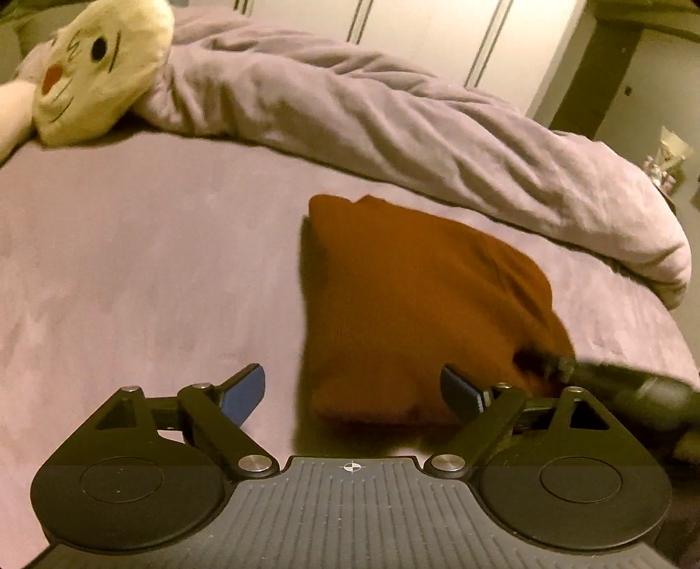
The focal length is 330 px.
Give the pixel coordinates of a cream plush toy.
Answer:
[96, 65]

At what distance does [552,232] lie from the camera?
1.565ft

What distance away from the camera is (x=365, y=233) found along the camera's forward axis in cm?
27.8

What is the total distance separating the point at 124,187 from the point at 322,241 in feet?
0.873

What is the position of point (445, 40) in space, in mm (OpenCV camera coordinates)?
(581, -1561, 1556)

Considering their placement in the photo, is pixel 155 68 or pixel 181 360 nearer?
pixel 181 360

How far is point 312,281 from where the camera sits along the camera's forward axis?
28.2 cm

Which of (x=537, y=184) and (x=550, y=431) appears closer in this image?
(x=550, y=431)

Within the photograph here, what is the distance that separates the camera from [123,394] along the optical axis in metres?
0.078

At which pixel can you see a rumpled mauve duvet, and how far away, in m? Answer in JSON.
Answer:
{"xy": [393, 117], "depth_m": 0.428}

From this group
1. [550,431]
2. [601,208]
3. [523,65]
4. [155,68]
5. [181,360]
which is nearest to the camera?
[550,431]

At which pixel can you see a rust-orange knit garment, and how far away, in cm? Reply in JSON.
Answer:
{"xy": [416, 298], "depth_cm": 22.4}

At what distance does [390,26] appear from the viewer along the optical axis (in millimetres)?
1538

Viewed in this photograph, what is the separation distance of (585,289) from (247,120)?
572 millimetres

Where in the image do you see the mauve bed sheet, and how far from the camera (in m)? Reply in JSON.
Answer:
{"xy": [131, 262], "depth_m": 0.243}

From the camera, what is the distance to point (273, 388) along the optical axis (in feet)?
0.684

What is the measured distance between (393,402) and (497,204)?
0.398m

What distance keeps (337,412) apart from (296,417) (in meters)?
0.044

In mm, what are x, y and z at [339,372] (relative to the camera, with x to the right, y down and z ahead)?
(-7, 46, 178)

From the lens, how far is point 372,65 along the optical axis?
52.0cm

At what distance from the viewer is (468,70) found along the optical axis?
166.7 centimetres
